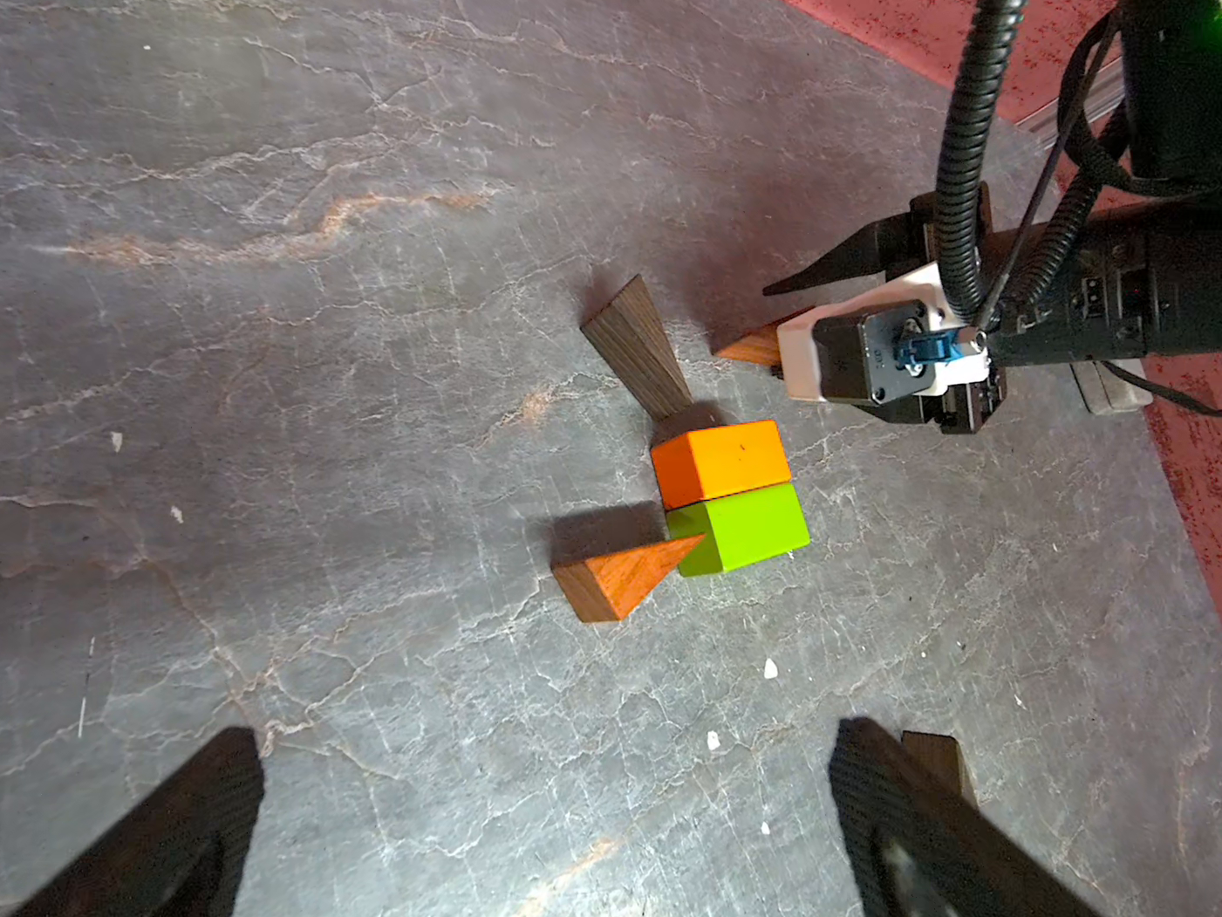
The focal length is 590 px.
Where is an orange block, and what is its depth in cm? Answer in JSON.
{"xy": [720, 461], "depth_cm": 27.3}
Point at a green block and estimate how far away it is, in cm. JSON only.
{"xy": [754, 523], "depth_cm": 27.3}
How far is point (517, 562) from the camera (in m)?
0.24
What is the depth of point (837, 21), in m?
0.56
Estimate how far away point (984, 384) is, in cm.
27.9
